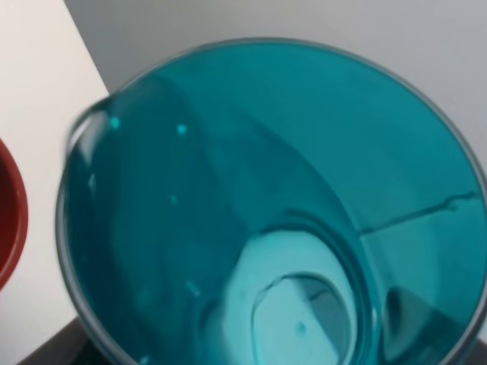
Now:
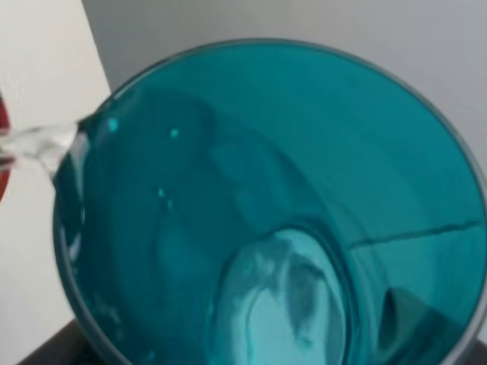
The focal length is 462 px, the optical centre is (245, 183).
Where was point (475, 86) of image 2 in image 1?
[475, 51]
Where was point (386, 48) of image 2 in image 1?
[378, 30]
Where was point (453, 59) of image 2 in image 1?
[448, 29]
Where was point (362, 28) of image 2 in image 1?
[351, 16]
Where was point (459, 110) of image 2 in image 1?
[463, 77]
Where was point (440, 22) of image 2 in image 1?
out of view
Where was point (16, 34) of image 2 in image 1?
[24, 91]
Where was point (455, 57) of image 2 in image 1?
[449, 26]
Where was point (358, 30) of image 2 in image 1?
[347, 19]
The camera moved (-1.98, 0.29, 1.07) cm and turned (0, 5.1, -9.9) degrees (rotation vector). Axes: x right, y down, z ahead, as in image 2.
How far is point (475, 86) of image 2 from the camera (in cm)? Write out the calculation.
In image 1: (475, 51)
Lens distortion: small
Without the rotation = (475, 51) rotated by (0, -5.1, 9.9) degrees = (444, 93)
Shift in x = 444 - 475 = -31 px
Pixels from centre = 444 - 245 = 199 px
Depth = (focal length * move right - pixels from centre * move ahead) / shift = (462 * (-1.98) - 199 * 1.07) / (-31) = (-914.76 - 212.93) / (-31) = -1127.69 / (-31) = 36.4 cm
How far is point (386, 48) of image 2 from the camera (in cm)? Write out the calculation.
In image 1: (378, 30)
Lens distortion: small
Without the rotation = (378, 30) rotated by (0, -5.1, 9.9) degrees = (358, 55)
Shift in x = 358 - 386 = -28 px
Pixels from centre = 358 - 245 = 113 px
Depth = (focal length * move right - pixels from centre * move ahead) / shift = (462 * (-1.98) - 113 * 1.07) / (-28) = (-914.76 - 120.91) / (-28) = -1035.67 / (-28) = 37.0 cm
